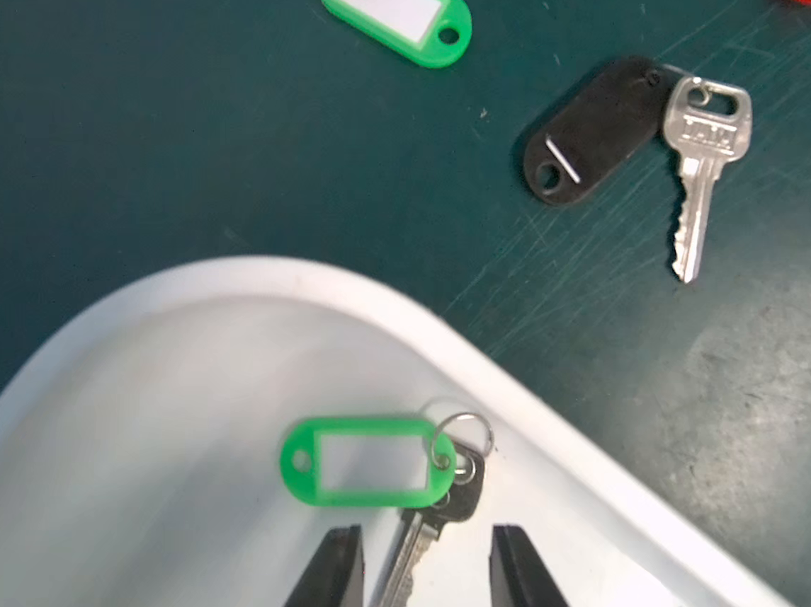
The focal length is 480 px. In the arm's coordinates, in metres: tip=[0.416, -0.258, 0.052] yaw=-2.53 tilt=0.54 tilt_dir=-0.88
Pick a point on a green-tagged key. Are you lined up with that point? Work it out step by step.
Green-tagged key: pixel (360, 461)
Where the gripper would land: (432, 473)
Gap right in the picture: about -0.019 m
Gap up in the picture: about 0.002 m
Picture right, in the arm's axes = (cos(yaw), sin(yaw)) = (cos(-2.53), sin(-2.53)) = (-0.819, -0.574)
Picture up, in the arm's axes = (-sin(yaw), cos(yaw)) = (0.574, -0.819)
Move = gap right * picture right + gap up * picture up = -0.019 * (-0.819, -0.574) + 0.002 * (0.574, -0.819) = (0.017, 0.009) m
Target = tip + move = (0.416, -0.258) + (0.017, 0.009) = (0.433, -0.249) m
Length of the move = sqrt(0.017^2 + 0.009^2) = 0.019 m
Lined up (within 0.02 m)? 0.019 < 0.02, so yes
